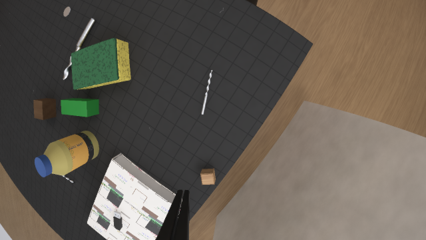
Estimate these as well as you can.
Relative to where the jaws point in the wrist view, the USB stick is 16.3 cm down.
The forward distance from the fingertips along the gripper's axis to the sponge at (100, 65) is 13.2 cm.
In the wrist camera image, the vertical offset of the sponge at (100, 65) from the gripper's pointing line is 9.5 cm up.
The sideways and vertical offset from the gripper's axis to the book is 11.3 cm to the left and 12.0 cm down.
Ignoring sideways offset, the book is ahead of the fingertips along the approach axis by 12.4 cm.
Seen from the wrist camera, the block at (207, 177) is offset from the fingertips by 1.3 cm to the right.
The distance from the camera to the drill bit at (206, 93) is 25.8 cm.
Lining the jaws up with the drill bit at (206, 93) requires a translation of 1.2 cm to the right and 4.8 cm up.
